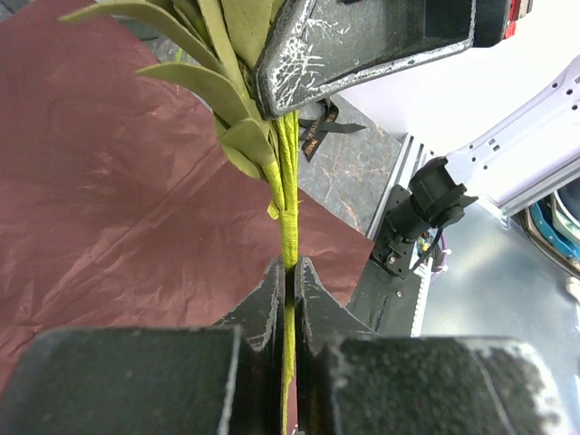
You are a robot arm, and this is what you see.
Q1. Which is further off, the spot at pixel column 158, row 372 or the spot at pixel column 423, row 221?
A1. spot at pixel column 423, row 221

Q2. What's the depth to the spot at pixel column 437, row 286, in mm? Digits only.
A2. 584

Q3. Which object, the spot at pixel column 529, row 340 or the spot at pixel column 495, row 164, has more distance to the camera?
A3. spot at pixel column 529, row 340

Q4. How far away does the spot at pixel column 167, row 126 sit from the point where this was shot, in mm? Digits only.
A4. 461

